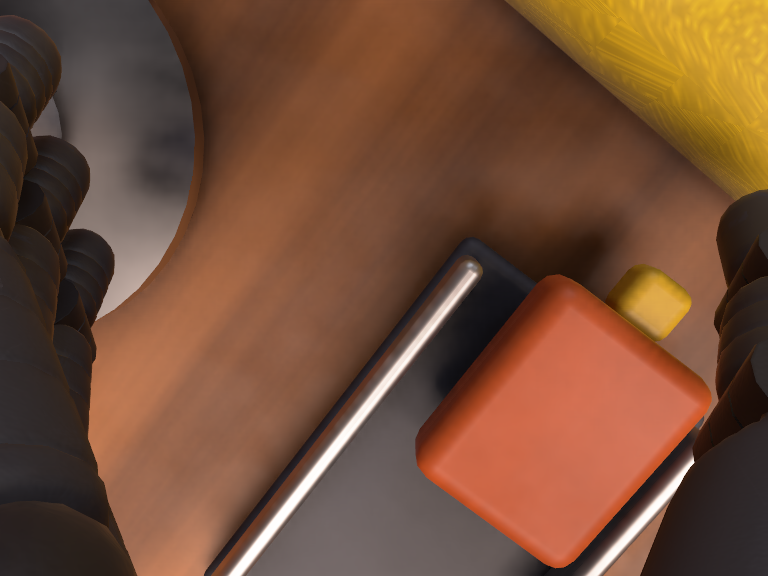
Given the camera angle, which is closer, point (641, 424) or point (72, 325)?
point (72, 325)

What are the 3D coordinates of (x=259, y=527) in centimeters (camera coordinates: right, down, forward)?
(-3.5, 6.8, 18.4)

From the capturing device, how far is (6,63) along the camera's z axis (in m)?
0.097

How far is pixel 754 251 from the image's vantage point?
0.372 ft

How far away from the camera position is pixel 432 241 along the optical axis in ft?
0.628

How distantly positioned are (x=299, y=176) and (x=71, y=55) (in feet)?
0.224

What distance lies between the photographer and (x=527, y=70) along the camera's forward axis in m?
0.183

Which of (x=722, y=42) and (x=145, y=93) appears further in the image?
(x=145, y=93)

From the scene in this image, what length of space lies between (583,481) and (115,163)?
0.488 feet

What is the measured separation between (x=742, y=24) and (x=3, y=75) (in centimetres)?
14.8

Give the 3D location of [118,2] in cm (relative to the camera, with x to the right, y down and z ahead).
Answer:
(-7.1, -7.6, 17.2)

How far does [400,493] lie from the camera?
195 millimetres

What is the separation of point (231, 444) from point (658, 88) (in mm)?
158

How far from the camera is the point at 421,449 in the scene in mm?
162

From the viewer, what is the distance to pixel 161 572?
0.212 metres

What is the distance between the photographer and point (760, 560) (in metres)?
0.066

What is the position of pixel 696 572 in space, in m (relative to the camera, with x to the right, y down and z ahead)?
(0.033, 0.030, 0.068)

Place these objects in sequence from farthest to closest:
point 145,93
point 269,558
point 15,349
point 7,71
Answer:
point 269,558 → point 145,93 → point 7,71 → point 15,349

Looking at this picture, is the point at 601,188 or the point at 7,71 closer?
the point at 7,71

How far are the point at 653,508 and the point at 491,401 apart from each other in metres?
0.062

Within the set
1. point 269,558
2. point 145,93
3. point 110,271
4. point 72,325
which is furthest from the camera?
point 269,558

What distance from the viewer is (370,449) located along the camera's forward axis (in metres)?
0.194

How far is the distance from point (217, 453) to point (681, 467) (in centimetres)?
13.7
